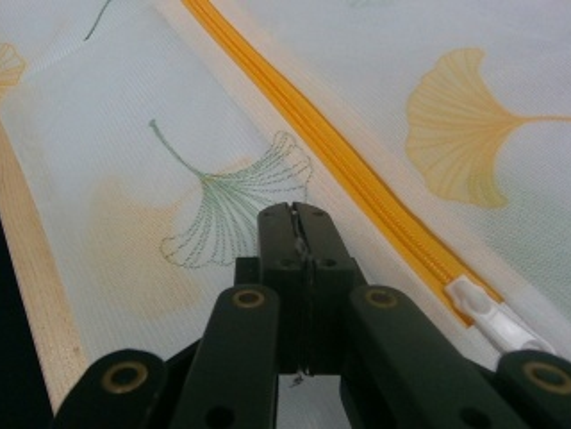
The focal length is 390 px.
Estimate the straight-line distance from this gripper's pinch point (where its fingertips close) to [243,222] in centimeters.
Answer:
1.5

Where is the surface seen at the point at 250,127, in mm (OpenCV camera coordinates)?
(-12, -29, 131)

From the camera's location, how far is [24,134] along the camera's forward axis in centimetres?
14.2

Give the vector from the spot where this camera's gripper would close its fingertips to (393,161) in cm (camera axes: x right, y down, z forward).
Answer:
(3.2, -2.2, 0.7)

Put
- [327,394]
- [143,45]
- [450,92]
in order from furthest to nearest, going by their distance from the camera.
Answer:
[143,45] > [450,92] > [327,394]

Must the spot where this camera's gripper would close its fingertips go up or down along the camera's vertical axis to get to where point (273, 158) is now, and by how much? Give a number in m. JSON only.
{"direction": "up", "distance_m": 0.025}

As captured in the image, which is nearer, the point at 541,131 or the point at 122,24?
the point at 541,131

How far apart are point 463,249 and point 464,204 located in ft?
0.044

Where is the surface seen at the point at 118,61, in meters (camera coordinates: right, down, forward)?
(-0.068, -0.062, 0.153)

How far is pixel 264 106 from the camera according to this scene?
0.135 m

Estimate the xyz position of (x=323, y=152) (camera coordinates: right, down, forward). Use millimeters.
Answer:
(12, -19, 124)

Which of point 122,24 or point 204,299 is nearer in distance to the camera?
point 204,299

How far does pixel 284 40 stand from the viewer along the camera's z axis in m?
0.148

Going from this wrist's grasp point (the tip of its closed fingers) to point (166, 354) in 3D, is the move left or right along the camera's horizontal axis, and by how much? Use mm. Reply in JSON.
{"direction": "left", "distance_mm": 31}

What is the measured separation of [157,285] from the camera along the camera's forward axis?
11.0 centimetres

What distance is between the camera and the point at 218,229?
116 mm

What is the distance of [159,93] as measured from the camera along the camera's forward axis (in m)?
0.143

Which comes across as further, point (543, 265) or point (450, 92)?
point (450, 92)

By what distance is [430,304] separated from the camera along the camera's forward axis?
0.101 m

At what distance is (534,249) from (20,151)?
17.1 centimetres

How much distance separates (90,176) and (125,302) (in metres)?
0.049

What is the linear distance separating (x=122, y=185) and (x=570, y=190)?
5.25 inches

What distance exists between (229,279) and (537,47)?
126mm

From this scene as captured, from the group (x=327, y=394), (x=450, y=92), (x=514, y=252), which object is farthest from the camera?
(x=450, y=92)

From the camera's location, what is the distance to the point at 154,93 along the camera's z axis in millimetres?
143

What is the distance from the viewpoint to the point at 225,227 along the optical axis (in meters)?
0.116

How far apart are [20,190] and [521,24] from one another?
184 millimetres
